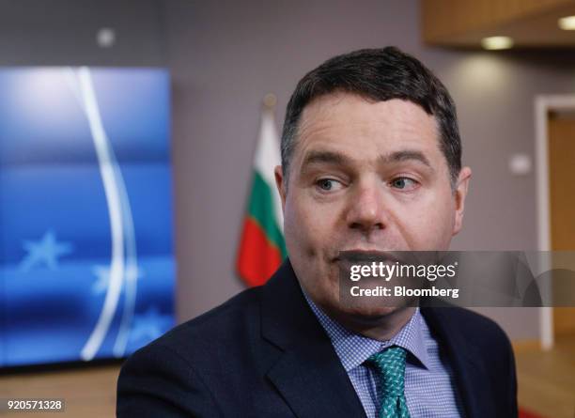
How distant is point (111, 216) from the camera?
5.29 meters

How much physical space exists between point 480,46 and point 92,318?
142 inches

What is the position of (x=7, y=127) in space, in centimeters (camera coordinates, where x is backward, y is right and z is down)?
(-512, -180, -52)

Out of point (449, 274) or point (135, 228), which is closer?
point (449, 274)

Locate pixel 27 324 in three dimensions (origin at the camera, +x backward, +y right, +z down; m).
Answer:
(-5.22, -1.70, 0.75)

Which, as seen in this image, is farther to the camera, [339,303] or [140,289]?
[140,289]

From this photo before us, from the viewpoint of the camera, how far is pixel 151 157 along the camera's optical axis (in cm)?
540

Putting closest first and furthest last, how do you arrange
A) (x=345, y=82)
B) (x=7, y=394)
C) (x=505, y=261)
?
1. (x=505, y=261)
2. (x=345, y=82)
3. (x=7, y=394)

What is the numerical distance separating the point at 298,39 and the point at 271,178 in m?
1.08

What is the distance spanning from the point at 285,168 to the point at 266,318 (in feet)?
0.68

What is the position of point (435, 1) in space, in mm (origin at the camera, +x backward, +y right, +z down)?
(-6109, 1131, -1587)

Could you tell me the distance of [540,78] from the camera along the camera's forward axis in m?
6.61

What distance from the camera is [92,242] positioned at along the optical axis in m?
5.26

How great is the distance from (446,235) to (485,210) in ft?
19.0

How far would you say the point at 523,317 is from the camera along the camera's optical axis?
258 inches

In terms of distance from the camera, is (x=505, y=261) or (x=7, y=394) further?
(x=7, y=394)

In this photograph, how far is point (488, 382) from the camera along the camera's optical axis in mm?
1140

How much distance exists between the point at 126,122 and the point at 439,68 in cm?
252

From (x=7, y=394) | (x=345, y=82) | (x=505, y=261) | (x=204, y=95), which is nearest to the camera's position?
(x=505, y=261)

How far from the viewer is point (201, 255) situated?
5945 millimetres

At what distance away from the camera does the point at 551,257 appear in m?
0.72

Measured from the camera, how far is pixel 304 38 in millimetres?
6059

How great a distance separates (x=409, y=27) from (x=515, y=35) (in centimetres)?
83
